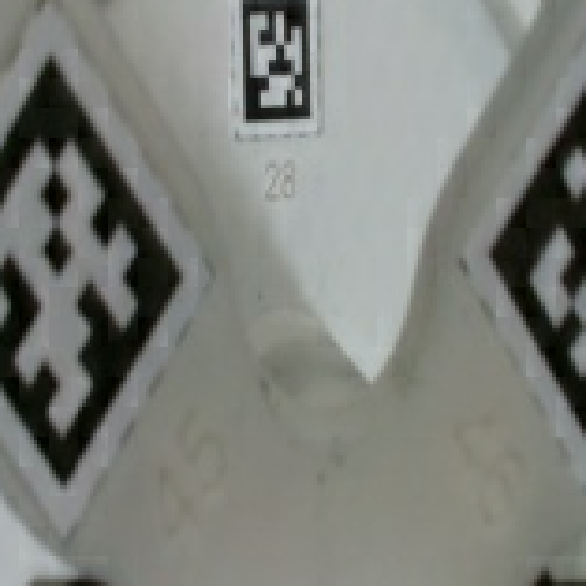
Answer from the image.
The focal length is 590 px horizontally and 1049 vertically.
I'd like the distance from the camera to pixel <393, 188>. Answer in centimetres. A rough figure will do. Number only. 18
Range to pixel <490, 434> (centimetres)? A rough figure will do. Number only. 7
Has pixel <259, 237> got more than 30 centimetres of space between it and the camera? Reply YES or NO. NO
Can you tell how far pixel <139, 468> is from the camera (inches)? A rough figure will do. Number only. 3
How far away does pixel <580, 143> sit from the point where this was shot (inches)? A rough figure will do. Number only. 3
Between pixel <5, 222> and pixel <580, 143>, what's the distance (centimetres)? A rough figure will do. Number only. 7
